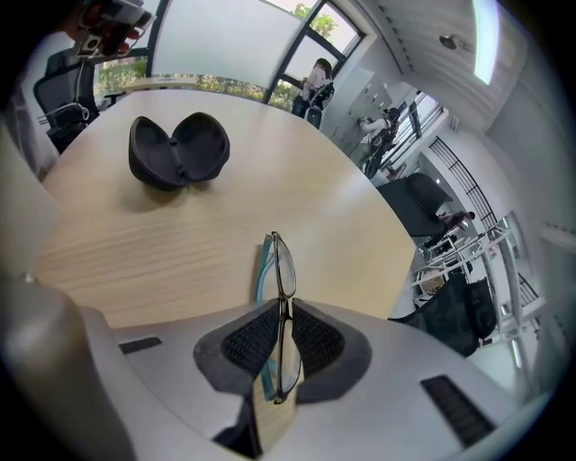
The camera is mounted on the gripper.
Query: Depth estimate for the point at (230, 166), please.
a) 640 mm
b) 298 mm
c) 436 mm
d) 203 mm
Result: d) 203 mm
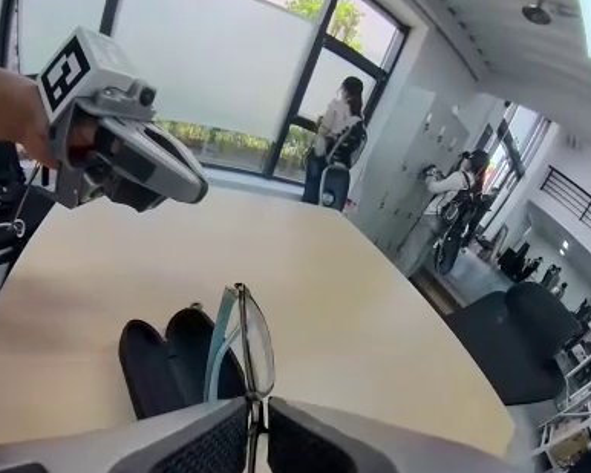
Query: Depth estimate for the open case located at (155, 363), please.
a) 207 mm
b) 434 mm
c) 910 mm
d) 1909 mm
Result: a) 207 mm
